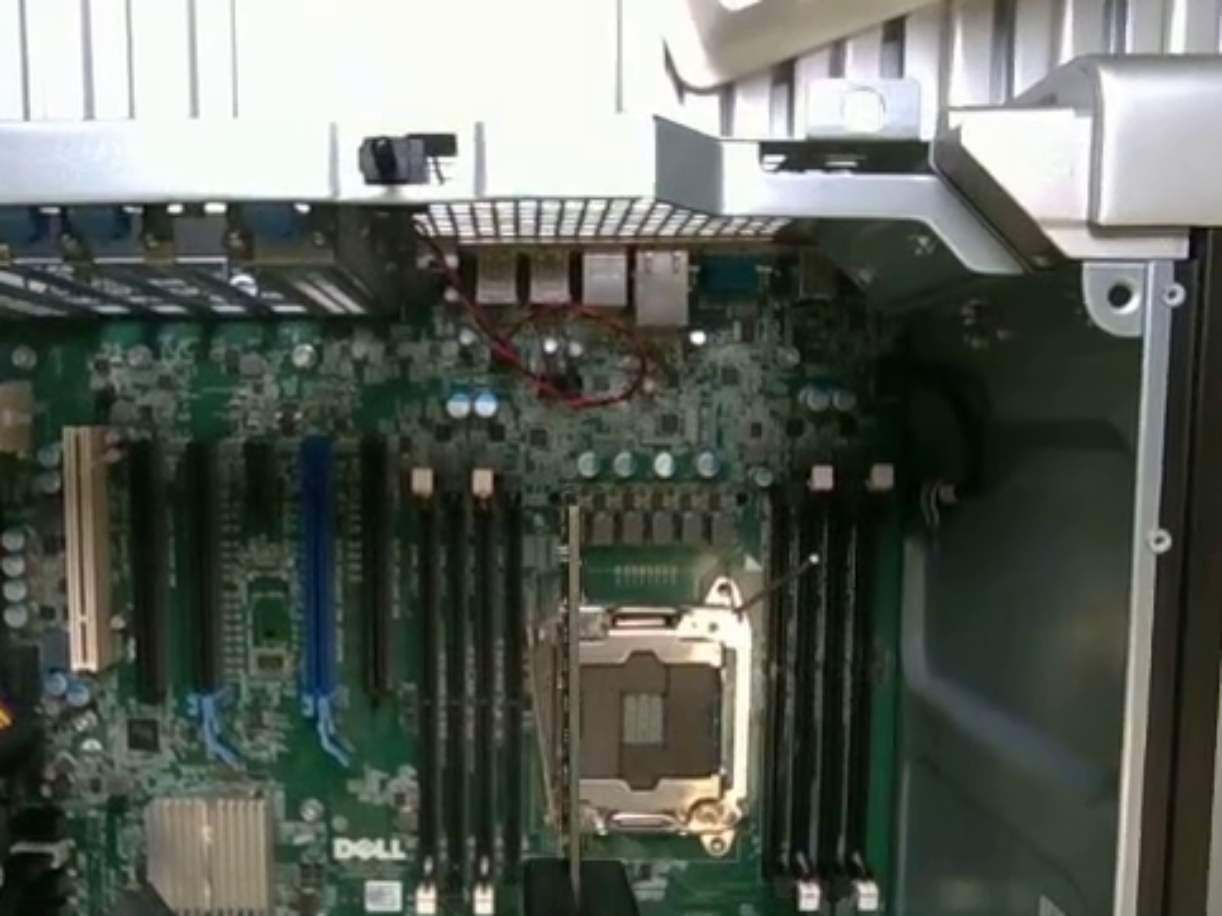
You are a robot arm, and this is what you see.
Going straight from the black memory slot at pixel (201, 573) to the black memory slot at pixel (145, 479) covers 4 centimeters.
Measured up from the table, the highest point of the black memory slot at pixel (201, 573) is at 2 centimeters.
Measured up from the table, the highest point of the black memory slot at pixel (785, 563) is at 2 centimeters.
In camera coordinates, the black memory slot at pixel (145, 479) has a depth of 36 centimeters.
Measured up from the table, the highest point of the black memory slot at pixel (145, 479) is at 2 centimeters.
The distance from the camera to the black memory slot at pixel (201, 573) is 36 centimeters.
